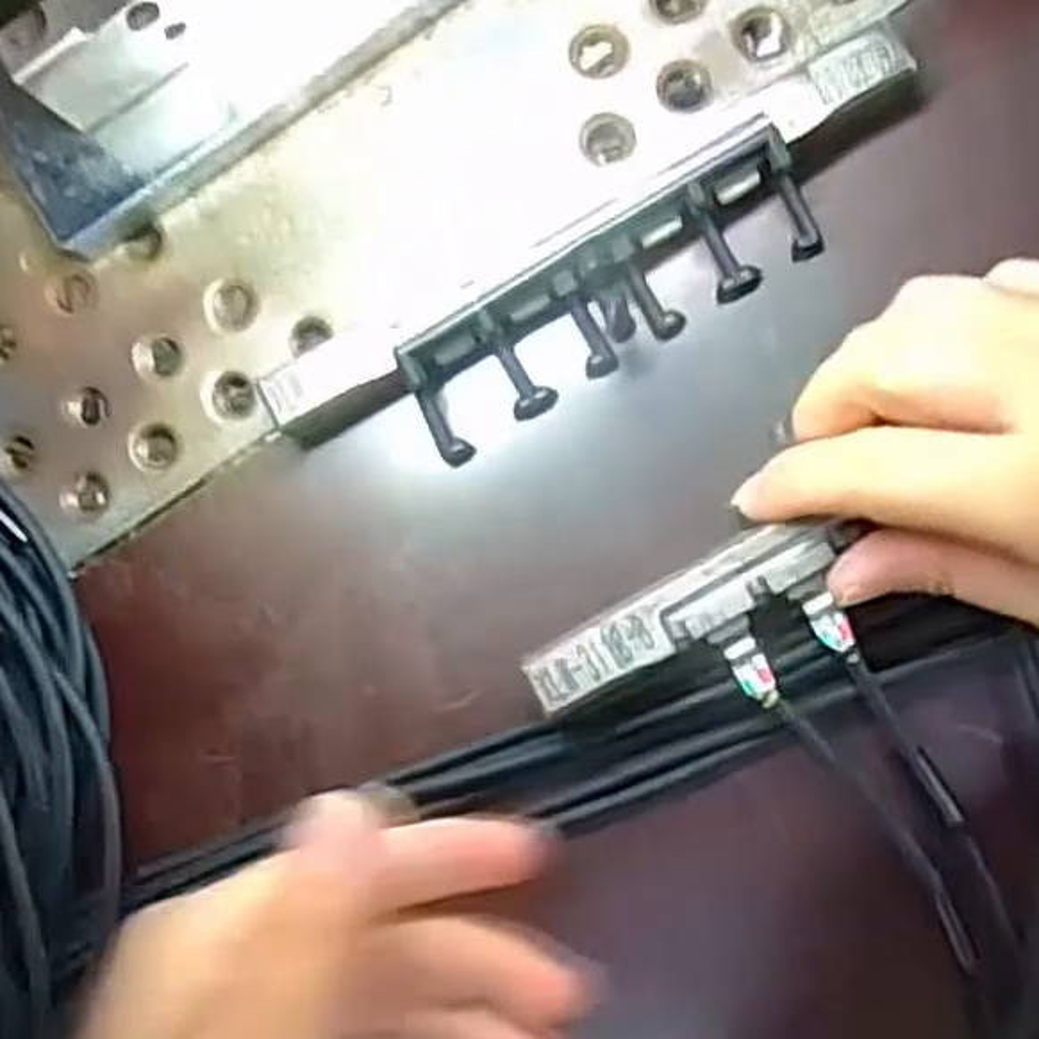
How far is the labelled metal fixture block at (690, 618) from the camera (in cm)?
26.8
